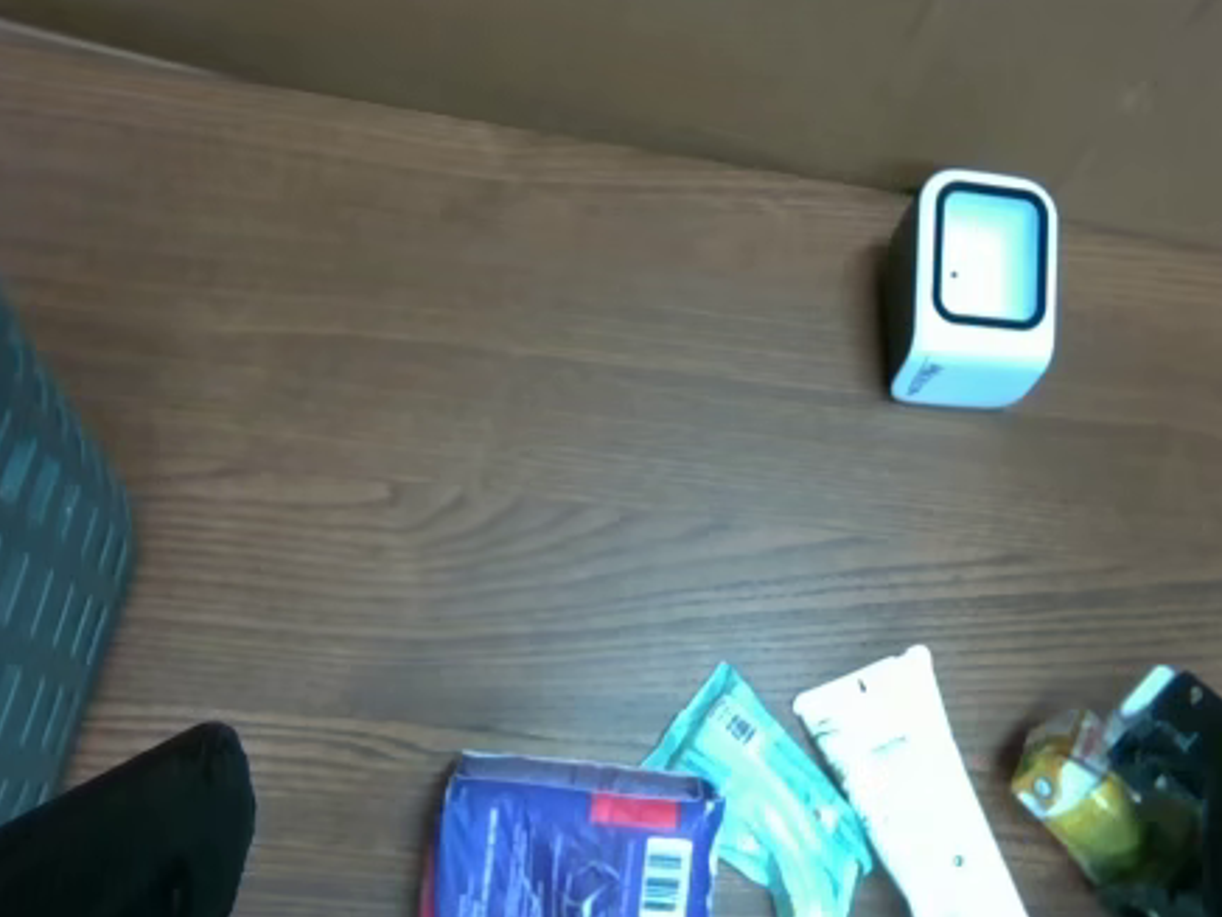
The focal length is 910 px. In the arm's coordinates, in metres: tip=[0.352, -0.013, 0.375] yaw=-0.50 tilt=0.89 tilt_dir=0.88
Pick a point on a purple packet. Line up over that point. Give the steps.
Purple packet: at (570, 873)
Spot straight below the gripper: (539, 829)
Error right in the image ≈ 0.014 m
Error up in the image ≈ -0.017 m
Image right, in the arm's axes = (cos(yaw), sin(yaw)) = (cos(-0.50), sin(-0.50)) = (0.878, -0.479)
Image up, in the arm's axes = (-sin(yaw), cos(yaw)) = (0.479, 0.878)
Move = error right × image right + error up × image up = 0.014 × (0.878, -0.479) + (-0.017) × (0.479, 0.878) = (0.004, -0.022) m
New position = tip + move = (0.352, -0.013) + (0.004, -0.022) = (0.356, -0.035) m
Distance to move = √(0.004² + (-0.022)²) = 0.022 m
Lined up to begin with (within 0.02 m)? 0.022 ≥ 0.02, so no
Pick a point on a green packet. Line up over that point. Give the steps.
Green packet: at (794, 845)
Spot straight below the gripper: (539, 829)
Error right in the image ≈ 0.122 m
Error up in the image ≈ -0.005 m
Image right, in the arm's axes = (cos(yaw), sin(yaw)) = (cos(-0.50), sin(-0.50)) = (0.878, -0.479)
Image up, in the arm's axes = (-sin(yaw), cos(yaw)) = (0.479, 0.878)
Move = error right × image right + error up × image up = 0.122 × (0.878, -0.479) + (-0.005) × (0.479, 0.878) = (0.105, -0.063) m
New position = tip + move = (0.352, -0.013) + (0.105, -0.063) = (0.457, -0.076) m
Distance to move = √(0.105² + (-0.063)²) = 0.122 m
Lined up to begin with (within 0.02 m)? 0.122 ≥ 0.02, so no
